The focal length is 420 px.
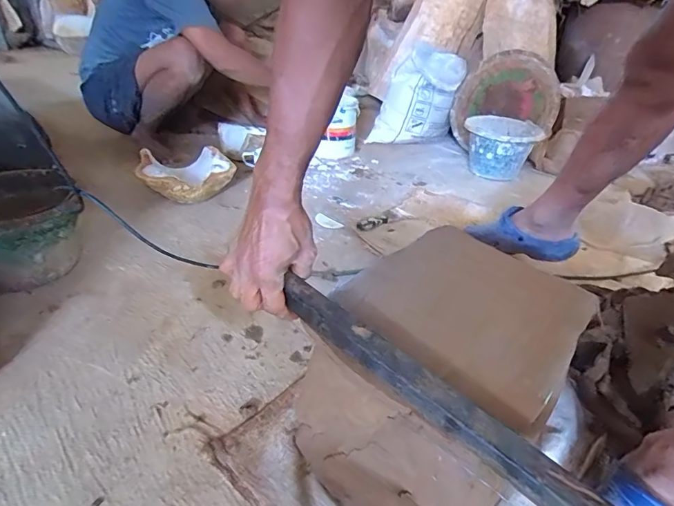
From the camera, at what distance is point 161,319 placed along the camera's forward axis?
0.778 metres

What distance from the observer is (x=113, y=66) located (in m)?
1.273

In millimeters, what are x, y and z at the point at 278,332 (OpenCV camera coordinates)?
(-105, 144, 764)

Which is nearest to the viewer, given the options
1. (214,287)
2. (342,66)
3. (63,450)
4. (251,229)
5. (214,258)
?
(342,66)

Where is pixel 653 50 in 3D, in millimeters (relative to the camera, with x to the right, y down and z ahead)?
(383, -244, 502)

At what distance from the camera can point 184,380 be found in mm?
667

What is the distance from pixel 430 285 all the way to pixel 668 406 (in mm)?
369

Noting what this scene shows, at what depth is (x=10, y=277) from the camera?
784 mm

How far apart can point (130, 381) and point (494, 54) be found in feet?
5.265

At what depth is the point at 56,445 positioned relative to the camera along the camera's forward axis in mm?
569

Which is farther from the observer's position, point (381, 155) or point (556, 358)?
point (381, 155)

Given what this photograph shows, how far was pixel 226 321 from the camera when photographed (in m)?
0.771

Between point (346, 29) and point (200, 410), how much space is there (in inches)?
21.23

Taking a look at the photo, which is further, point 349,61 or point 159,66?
point 159,66

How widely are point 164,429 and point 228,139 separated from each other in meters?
1.058

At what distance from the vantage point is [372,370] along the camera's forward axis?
16.00 inches

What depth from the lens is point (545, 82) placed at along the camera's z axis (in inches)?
56.70

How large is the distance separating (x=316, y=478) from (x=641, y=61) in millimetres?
667

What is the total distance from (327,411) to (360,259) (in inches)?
19.93

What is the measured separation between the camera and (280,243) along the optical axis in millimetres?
439

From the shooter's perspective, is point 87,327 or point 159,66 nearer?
point 87,327

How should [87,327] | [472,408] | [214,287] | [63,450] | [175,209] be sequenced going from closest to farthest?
[472,408] → [63,450] → [87,327] → [214,287] → [175,209]

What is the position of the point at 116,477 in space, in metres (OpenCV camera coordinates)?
(-0.279, 0.284, 0.539)
